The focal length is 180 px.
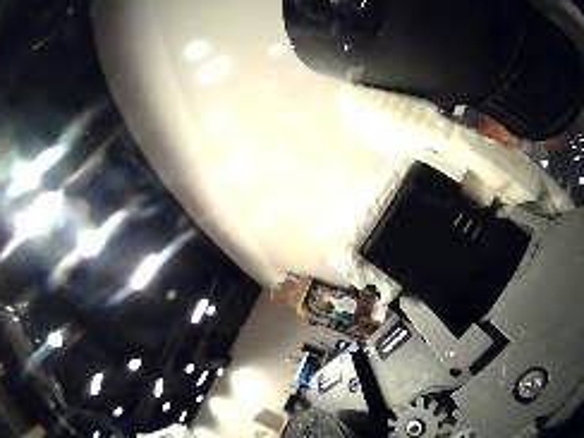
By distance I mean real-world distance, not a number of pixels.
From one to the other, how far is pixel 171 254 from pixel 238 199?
8.693ft

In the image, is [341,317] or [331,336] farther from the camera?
[331,336]

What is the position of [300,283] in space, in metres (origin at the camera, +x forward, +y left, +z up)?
(2.562, -0.109, -0.937)

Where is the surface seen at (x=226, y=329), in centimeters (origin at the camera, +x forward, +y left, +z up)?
(524.2, 217.0, -355.0)

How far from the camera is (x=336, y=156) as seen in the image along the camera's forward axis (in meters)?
0.927

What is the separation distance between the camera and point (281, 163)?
1164 millimetres

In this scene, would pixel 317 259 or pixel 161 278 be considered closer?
pixel 317 259

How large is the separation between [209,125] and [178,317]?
434.5cm

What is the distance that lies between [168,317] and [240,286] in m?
2.521

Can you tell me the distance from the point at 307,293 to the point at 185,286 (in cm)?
301.3

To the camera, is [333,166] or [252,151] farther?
[252,151]

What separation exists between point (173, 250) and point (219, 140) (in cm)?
313.3

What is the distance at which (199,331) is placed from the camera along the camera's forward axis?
13.877 ft

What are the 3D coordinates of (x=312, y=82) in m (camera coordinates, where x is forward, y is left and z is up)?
(0.673, -0.078, 0.608)

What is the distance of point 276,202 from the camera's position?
1.520 m

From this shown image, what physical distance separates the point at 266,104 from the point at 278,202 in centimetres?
79.9

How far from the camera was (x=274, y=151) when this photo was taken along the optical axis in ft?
3.642

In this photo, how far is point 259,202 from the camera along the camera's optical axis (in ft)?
5.422

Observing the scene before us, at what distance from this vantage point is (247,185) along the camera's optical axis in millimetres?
1534

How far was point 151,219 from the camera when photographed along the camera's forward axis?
9.574 ft

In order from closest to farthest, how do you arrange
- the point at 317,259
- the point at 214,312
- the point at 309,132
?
the point at 309,132 < the point at 317,259 < the point at 214,312

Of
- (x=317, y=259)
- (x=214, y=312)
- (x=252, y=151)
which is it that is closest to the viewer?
(x=252, y=151)

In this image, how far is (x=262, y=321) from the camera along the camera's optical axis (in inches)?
232.58
